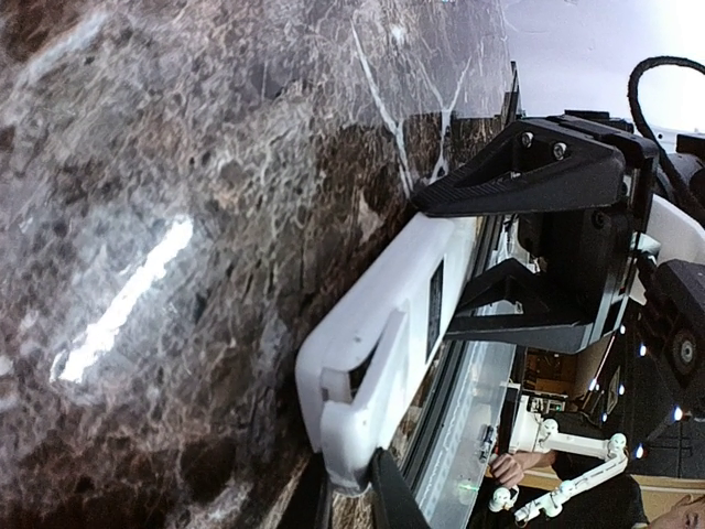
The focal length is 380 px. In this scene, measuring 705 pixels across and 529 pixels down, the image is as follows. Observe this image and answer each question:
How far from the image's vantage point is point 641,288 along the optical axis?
141 mm

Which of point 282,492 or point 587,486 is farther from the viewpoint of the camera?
point 587,486

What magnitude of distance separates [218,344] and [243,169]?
35 mm

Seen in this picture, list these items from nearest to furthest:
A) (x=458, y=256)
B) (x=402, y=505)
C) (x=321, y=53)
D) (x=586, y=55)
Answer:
(x=402, y=505) → (x=321, y=53) → (x=458, y=256) → (x=586, y=55)

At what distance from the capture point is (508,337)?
155mm

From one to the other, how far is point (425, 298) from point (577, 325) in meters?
0.089

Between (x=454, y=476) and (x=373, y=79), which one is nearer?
(x=373, y=79)

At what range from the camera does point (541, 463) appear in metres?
0.800

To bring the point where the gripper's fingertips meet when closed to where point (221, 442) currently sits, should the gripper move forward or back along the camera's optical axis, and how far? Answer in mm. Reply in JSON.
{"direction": "back", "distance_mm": 20}

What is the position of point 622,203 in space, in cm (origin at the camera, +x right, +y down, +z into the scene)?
(11.9, -2.7, 12.9)

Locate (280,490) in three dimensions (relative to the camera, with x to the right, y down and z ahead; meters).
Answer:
(-0.017, 0.062, 0.091)

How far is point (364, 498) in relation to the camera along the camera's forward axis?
0.140 metres

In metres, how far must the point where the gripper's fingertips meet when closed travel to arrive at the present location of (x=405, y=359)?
0.033

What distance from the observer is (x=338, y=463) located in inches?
3.07

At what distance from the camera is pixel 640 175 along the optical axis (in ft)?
0.399

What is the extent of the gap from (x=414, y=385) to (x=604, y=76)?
660mm

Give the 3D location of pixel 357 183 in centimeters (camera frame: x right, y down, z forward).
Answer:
(0.4, -2.5, 11.2)

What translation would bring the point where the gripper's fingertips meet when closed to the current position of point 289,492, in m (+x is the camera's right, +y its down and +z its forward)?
(-0.018, 0.011, 0.002)

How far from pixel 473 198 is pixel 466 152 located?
12.0 centimetres

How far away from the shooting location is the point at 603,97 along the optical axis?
0.508 metres

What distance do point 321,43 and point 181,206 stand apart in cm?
6.1

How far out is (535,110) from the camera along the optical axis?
59.1 centimetres

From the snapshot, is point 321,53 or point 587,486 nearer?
point 321,53

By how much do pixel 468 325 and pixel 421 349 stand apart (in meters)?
0.048

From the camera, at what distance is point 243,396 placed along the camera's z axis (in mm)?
78

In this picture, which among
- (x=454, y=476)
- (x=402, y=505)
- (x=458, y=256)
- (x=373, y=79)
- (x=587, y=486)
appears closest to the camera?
(x=402, y=505)

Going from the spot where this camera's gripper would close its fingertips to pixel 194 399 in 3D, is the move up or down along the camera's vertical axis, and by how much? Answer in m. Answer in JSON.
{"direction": "up", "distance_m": 0.028}
